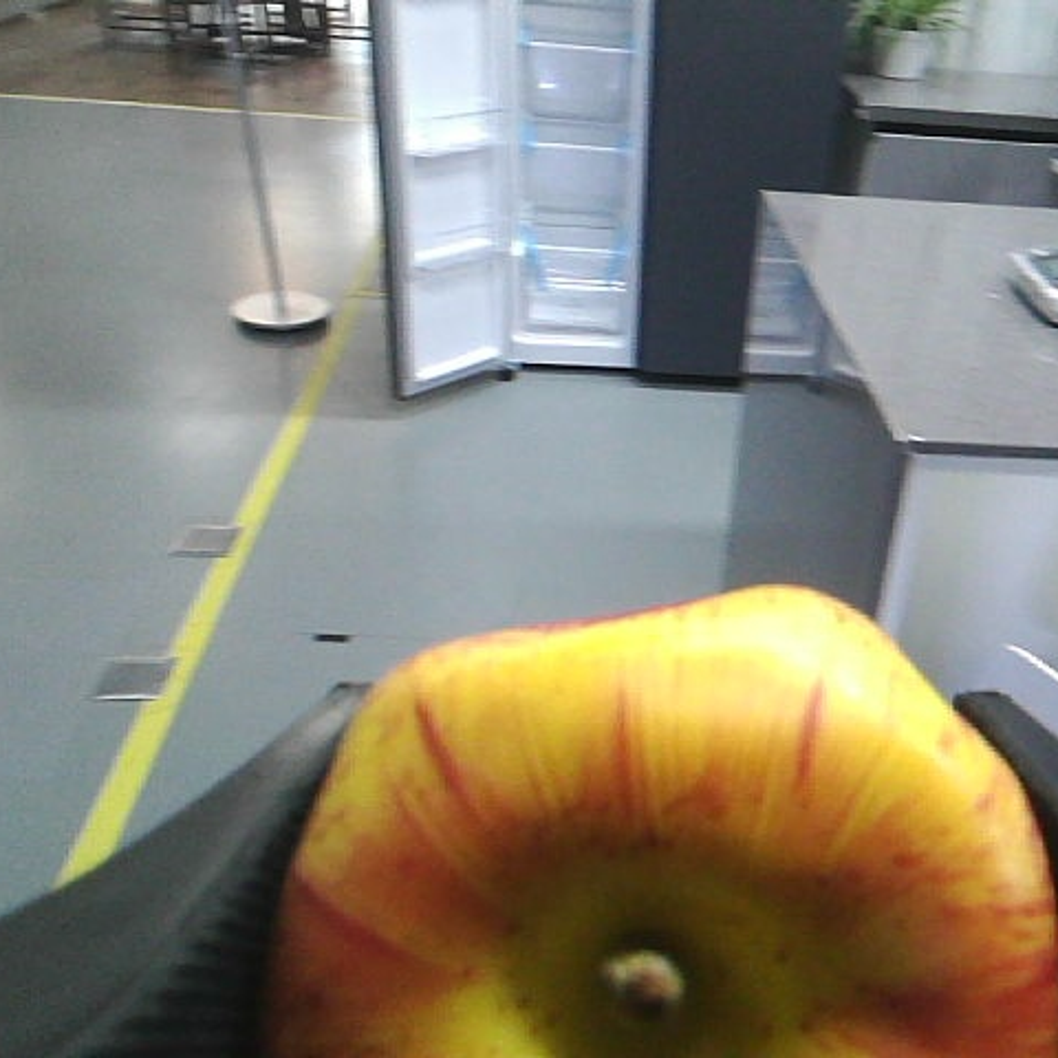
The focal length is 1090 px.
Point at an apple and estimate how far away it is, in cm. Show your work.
Pixel: (702, 827)
Endpoints: (309, 822), (1032, 822)
Span in pixels = 1032 - 309 = 723 px
Actual span ≈ 6.0 cm
Depth = focal length × actual span / span in pixels = 1090 × 6.0 / 723 = 9.0 cm
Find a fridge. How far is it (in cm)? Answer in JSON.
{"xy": [510, 100], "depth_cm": 275.9}
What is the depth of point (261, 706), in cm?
193.1
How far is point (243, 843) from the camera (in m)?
0.09
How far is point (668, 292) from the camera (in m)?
3.08
